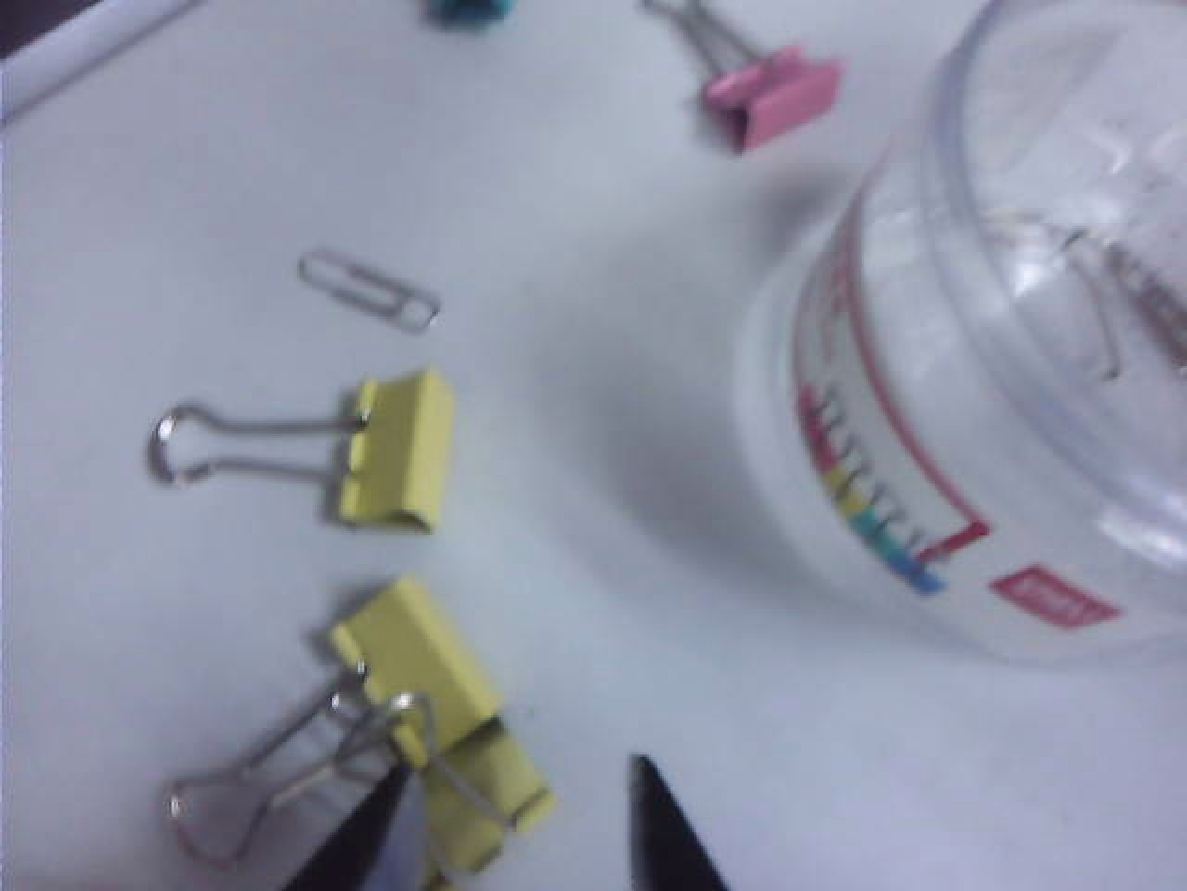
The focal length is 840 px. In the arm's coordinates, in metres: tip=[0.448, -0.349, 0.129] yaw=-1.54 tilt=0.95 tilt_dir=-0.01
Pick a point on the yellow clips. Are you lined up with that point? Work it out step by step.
Yellow clips: pixel (401, 474)
Where the gripper would land if it went straight down: (531, 801)
Error right in the image ≈ -0.025 m
Error up in the image ≈ 0.048 m
Image right, in the arm's axes = (cos(yaw), sin(yaw)) = (cos(-1.54), sin(-1.54)) = (0.031, -1.000)
Image up, in the arm's axes = (-sin(yaw), cos(yaw)) = (1.000, 0.031)
Move = error right × image right + error up × image up = -0.025 × (0.031, -1.000) + 0.048 × (1.000, 0.031) = (0.047, 0.026) m
New position = tip + move = (0.448, -0.349) + (0.047, 0.026) = (0.495, -0.323) m
Distance to move = √(0.047² + 0.026²) = 0.054 m
Lined up (within 0.02 m)? 0.054 ≥ 0.02, so no
